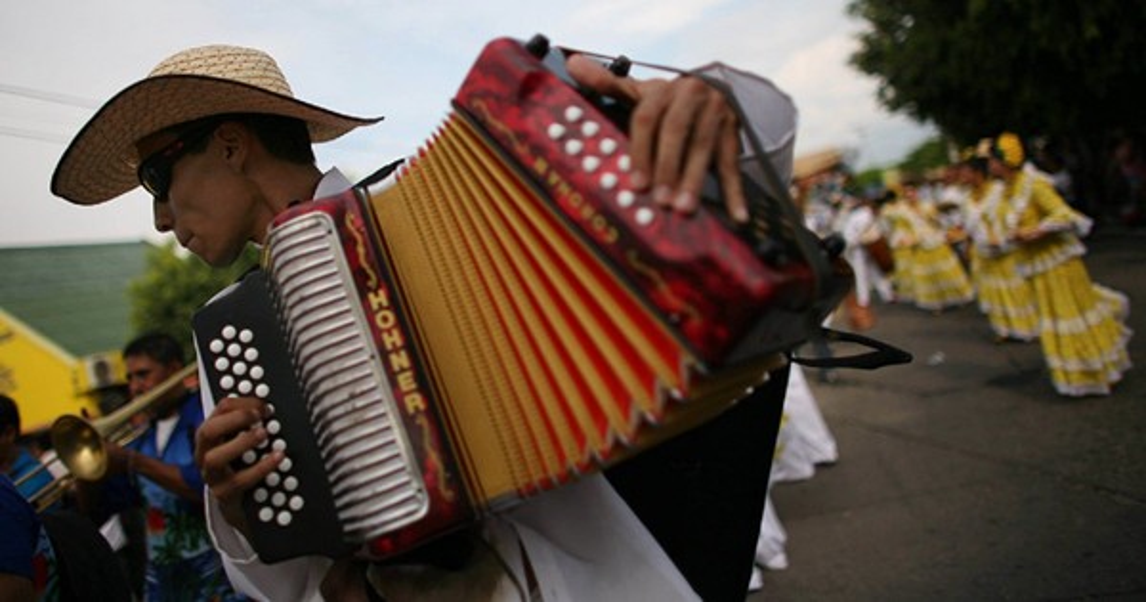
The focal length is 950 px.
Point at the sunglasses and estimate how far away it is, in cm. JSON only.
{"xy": [169, 157], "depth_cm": 98.3}
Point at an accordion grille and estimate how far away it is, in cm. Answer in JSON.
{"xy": [344, 381], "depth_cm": 77.3}
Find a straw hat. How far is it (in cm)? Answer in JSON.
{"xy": [182, 104], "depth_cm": 95.4}
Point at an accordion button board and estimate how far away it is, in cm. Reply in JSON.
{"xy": [287, 425], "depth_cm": 80.9}
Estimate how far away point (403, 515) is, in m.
0.756
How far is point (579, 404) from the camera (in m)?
0.726
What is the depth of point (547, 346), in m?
0.744
